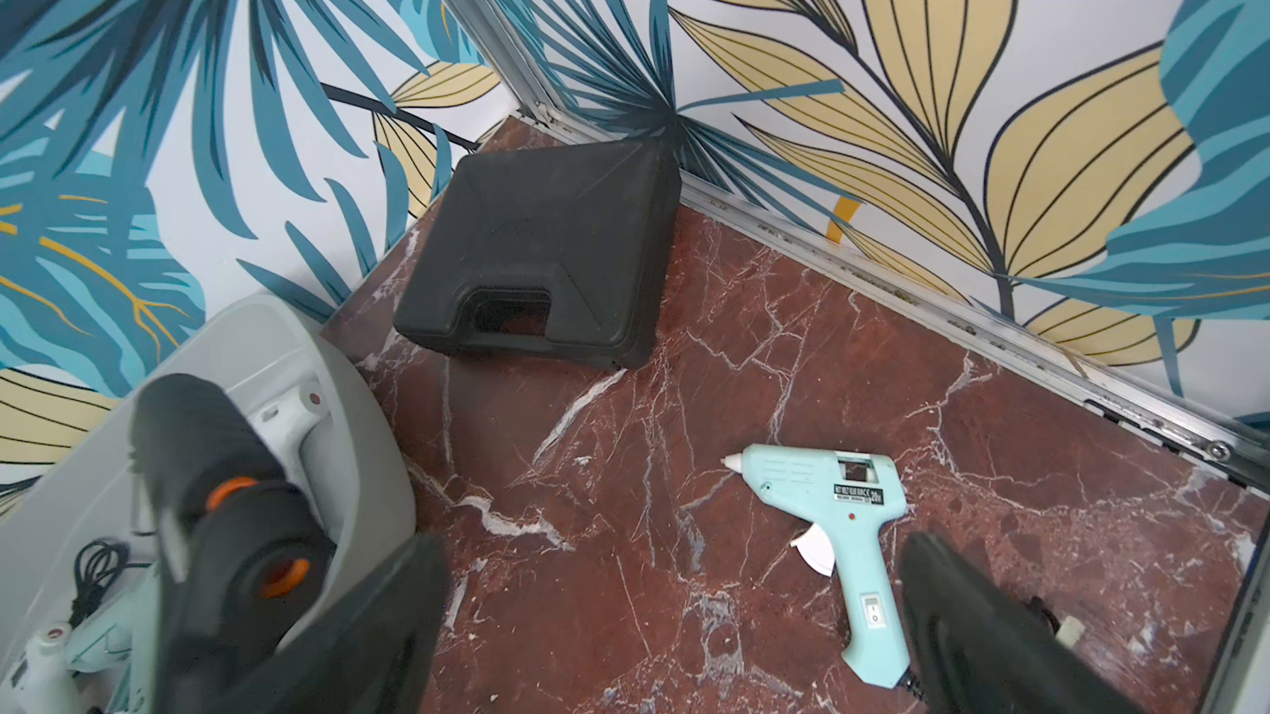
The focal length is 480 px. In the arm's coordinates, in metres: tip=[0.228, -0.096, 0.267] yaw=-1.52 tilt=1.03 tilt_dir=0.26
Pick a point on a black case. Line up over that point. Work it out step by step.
Black case: pixel (541, 267)
Where the gripper would land: (801, 580)
Error right in the picture ≈ -0.177 m
Error up in the picture ≈ 0.207 m
Picture right, in the arm's axes = (cos(yaw), sin(yaw)) = (cos(-1.52), sin(-1.52)) = (0.051, -0.999)
Picture up, in the arm's axes = (-sin(yaw), cos(yaw)) = (0.999, 0.051)
Move = error right × picture right + error up × picture up = -0.177 × (0.051, -0.999) + 0.207 × (0.999, 0.051) = (0.198, 0.187) m
New position = tip + move = (0.228, -0.096) + (0.198, 0.187) = (0.426, 0.091) m
Distance to move = √(0.198² + 0.187²) = 0.272 m
Lined up to begin with (within 0.02 m)? 0.272 ≥ 0.02, so no
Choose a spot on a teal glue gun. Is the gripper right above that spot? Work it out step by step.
Teal glue gun: pixel (839, 489)
Where the gripper would land: (801, 580)
Error right in the picture ≈ 0.031 m
Error up in the picture ≈ 0.046 m
Picture right, in the arm's axes = (cos(yaw), sin(yaw)) = (cos(-1.52), sin(-1.52)) = (0.051, -0.999)
Picture up, in the arm's axes = (-sin(yaw), cos(yaw)) = (0.999, 0.051)
Move = error right × picture right + error up × picture up = 0.031 × (0.051, -0.999) + 0.046 × (0.999, 0.051) = (0.048, -0.029) m
New position = tip + move = (0.228, -0.096) + (0.048, -0.029) = (0.276, -0.125) m
Distance to move = √(0.048² + (-0.029)²) = 0.056 m
Lined up (within 0.02 m)? 0.056 ≥ 0.02, so no
